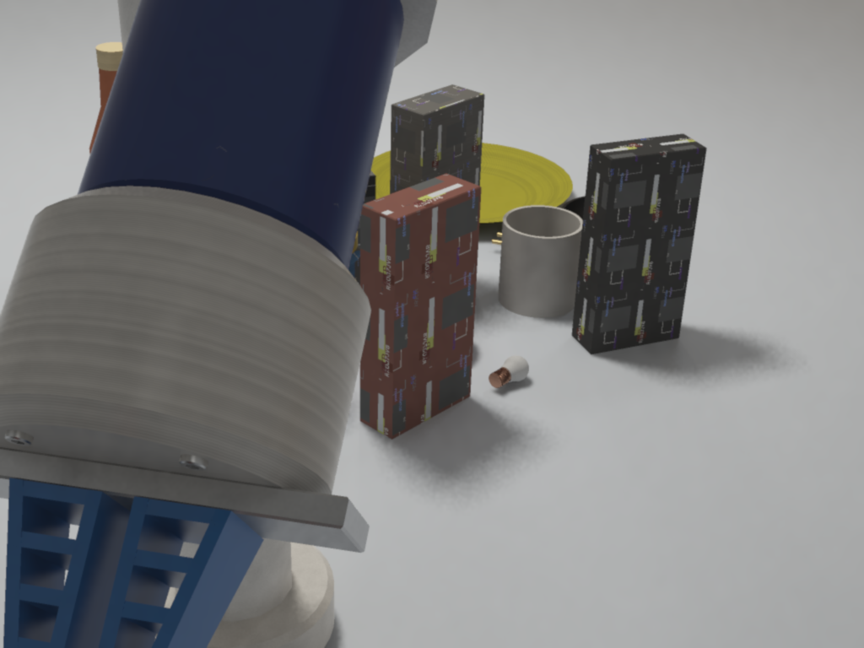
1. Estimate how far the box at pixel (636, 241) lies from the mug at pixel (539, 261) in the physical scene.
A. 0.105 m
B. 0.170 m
A. 0.105 m
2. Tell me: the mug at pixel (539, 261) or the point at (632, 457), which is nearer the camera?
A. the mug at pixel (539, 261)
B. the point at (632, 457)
B. the point at (632, 457)
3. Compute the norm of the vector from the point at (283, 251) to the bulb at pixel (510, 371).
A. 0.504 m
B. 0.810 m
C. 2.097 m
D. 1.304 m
B. 0.810 m
